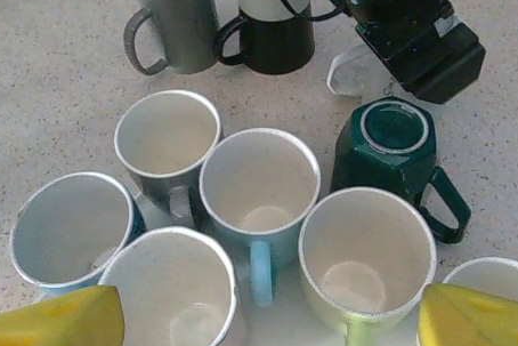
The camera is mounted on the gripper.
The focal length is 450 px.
(1) Towing the dark green mug located at [387, 149] and the grey mug located at [173, 8] away from the lens together, is the grey mug located at [173, 8] the trailing one?
Solution: No
(2) If air were blown at the dark green mug located at [387, 149] from the photo's middle outward, which way would the dark green mug located at [387, 149] be pushed, right or left?
Solution: Right
(3) A person faces the camera. To push the dark green mug located at [387, 149] toward the grey mug located at [173, 8], which way should they slide it, their right or left?
Solution: Right
